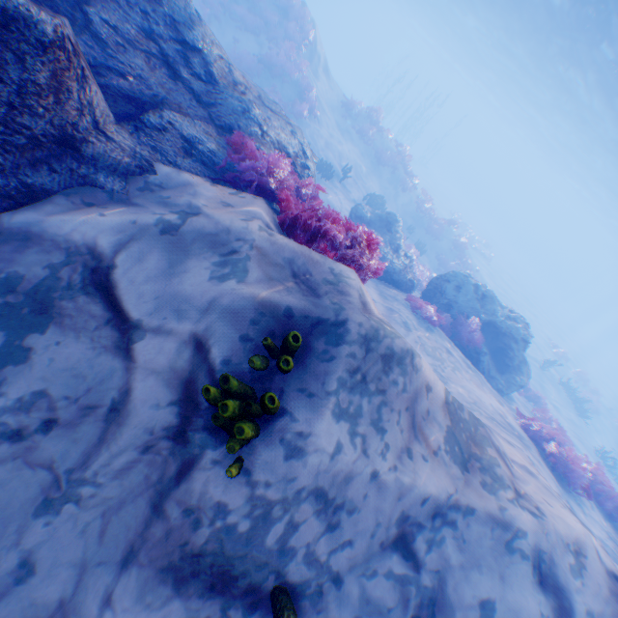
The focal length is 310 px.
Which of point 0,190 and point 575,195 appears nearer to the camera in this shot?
point 0,190

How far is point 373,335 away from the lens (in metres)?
3.30

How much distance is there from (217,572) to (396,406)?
223 centimetres

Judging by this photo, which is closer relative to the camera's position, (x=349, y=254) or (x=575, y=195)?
(x=349, y=254)

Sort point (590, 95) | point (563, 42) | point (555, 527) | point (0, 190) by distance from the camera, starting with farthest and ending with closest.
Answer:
point (590, 95)
point (563, 42)
point (555, 527)
point (0, 190)

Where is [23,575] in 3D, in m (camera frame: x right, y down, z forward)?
(-2.36, 2.21, 2.55)

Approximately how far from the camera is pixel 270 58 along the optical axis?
16.9 metres

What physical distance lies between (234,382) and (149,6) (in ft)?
20.8

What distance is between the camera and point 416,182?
23.5 m

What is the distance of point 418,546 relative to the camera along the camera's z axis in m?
3.26

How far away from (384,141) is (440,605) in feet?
82.0

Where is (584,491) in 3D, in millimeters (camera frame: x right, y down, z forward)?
(7549, 4984, 8461)

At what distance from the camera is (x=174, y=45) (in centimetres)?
520

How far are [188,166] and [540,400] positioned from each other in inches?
783

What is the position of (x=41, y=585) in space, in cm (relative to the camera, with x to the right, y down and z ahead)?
(-221, 228, 255)

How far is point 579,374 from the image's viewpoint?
2523 centimetres

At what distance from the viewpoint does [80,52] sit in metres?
3.46

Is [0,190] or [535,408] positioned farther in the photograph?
[535,408]

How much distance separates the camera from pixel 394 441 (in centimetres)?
321

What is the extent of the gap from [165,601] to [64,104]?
502 cm

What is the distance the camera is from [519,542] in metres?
3.47

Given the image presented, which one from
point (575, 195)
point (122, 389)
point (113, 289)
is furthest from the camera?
point (575, 195)

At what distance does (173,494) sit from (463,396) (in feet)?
24.5
